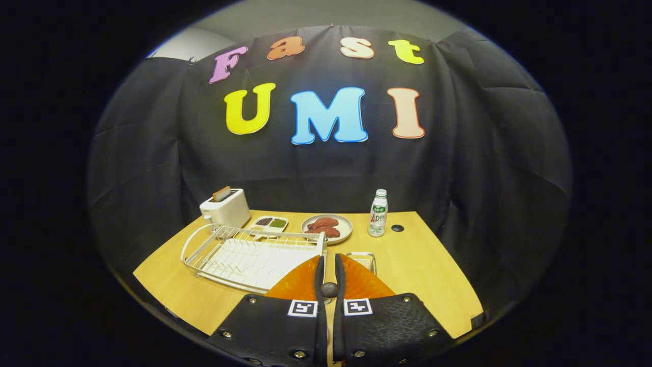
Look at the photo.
Going by depth from the camera, is the spot at (412, 208) the nearer one relative to the orange plate seen at (305, 283)? Reply YES or NO.
Answer: NO
What's the depth of the bottle seen at (378, 212) in this frame?
Answer: That's 55.1 cm.
Is the toaster seen at (224, 207) out past 100 cm from the camera? Reply YES or NO.
Answer: NO
So how far away from us is the counter seen at (423, 275) in this picture?
Answer: Approximately 36.2 cm.
What depth does the camera see the spot at (389, 297) at?
Answer: Looks like 6.6 cm.
